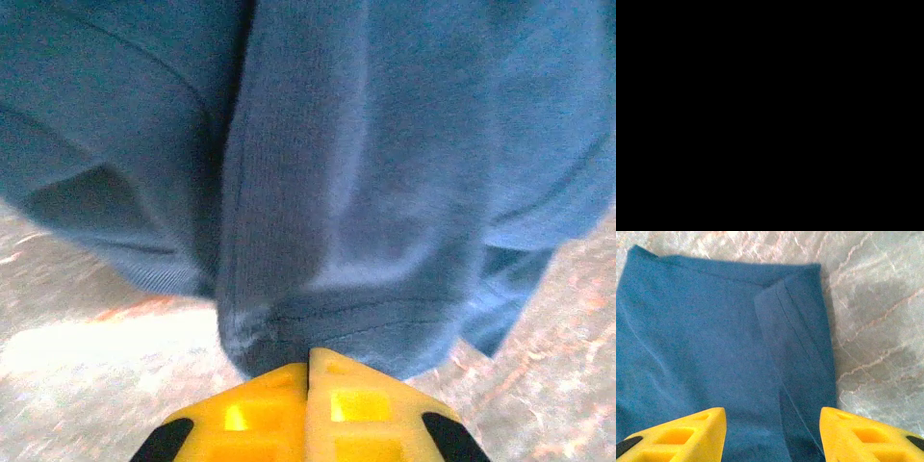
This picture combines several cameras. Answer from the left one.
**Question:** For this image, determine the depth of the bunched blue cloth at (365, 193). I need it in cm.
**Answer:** Approx. 8.5 centimetres.

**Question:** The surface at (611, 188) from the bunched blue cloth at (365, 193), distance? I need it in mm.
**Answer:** Approx. 72 millimetres.

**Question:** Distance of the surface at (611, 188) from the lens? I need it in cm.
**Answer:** Approx. 10.3 centimetres.

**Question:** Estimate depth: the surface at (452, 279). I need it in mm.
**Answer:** Approx. 98 millimetres.

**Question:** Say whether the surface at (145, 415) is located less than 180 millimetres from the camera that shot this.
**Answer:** Yes.

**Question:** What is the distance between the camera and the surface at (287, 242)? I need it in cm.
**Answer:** Approx. 8.0 centimetres.

